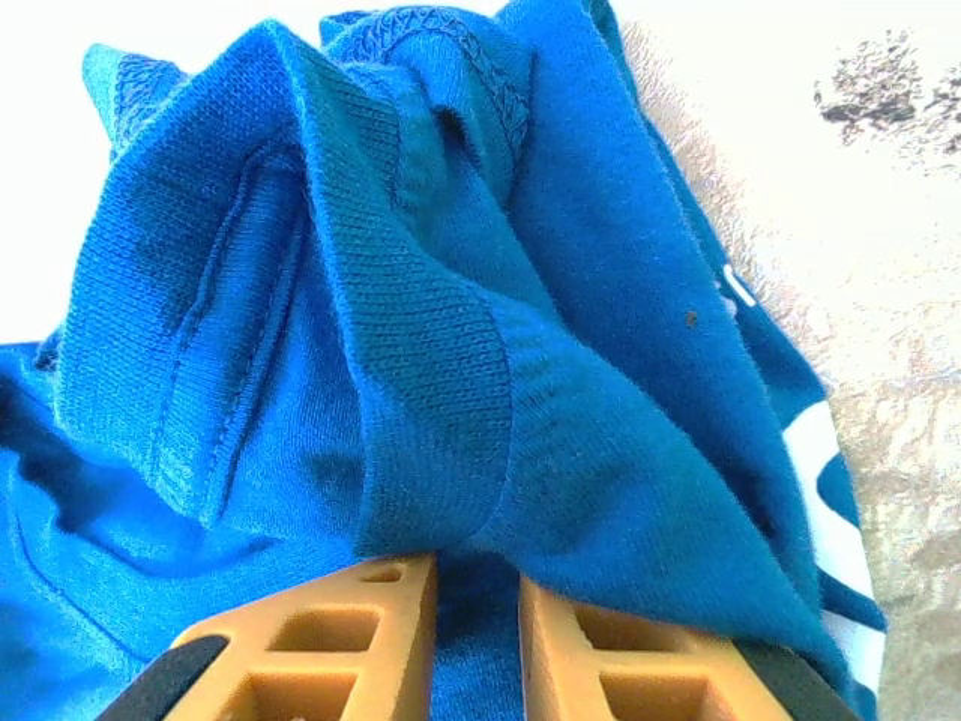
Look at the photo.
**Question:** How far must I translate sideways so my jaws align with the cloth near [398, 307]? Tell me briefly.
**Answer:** Should be 0.010 m left.

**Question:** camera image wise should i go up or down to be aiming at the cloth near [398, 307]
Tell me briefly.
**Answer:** Up, toward the cloth near [398, 307].

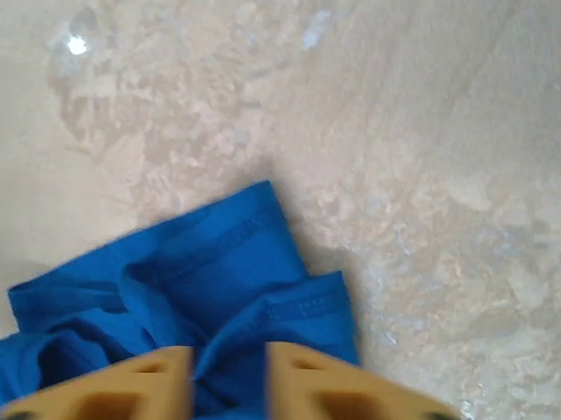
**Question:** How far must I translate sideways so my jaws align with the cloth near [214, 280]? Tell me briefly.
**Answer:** Should be 0.008 m left.

